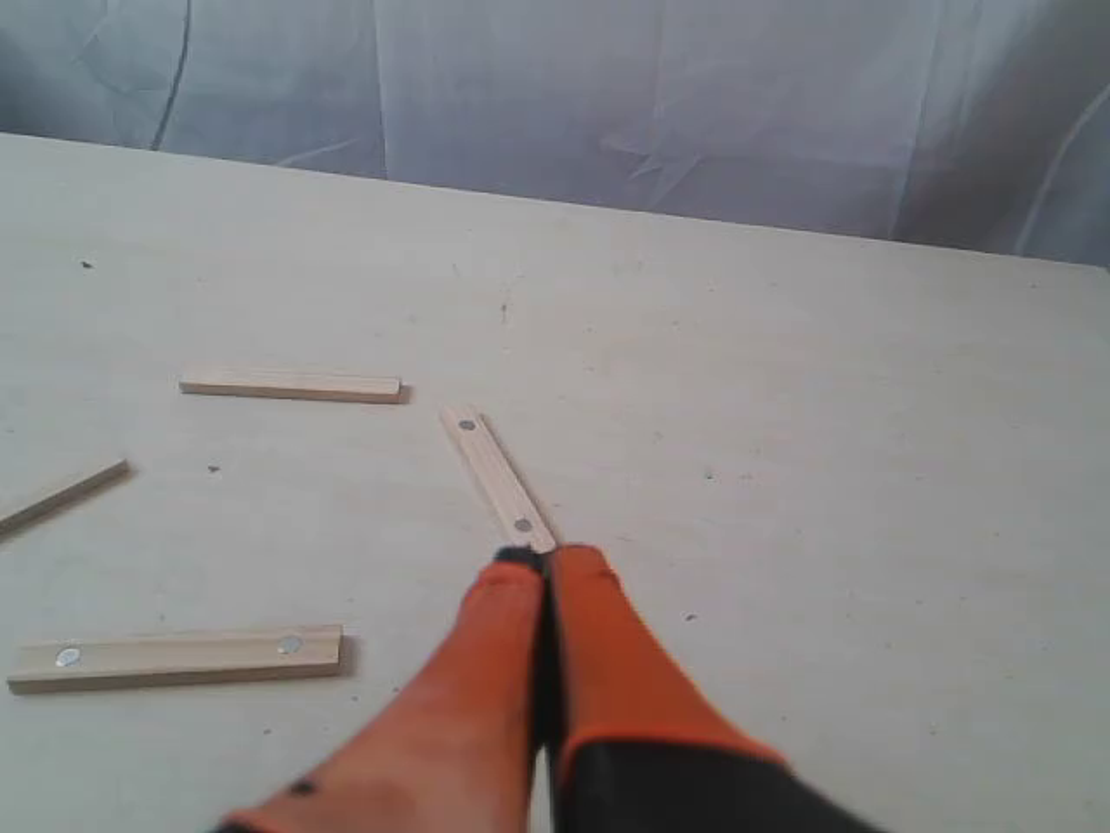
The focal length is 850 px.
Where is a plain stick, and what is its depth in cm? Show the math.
Position in the image: (290, 387)
Edge pixels: (183, 379), (401, 390)
Size in the image = √((401 − 183)² + (390 − 379)²) = 218 px
True size ≈ 11.3 cm
Depth = focal length × true size ÷ size in the image = 850 × 11.3 ÷ 218 = 44.1 cm
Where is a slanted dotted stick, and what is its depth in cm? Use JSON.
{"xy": [498, 478], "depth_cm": 40.6}
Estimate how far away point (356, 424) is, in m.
0.43
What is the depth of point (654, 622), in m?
0.35
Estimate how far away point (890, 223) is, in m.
0.78
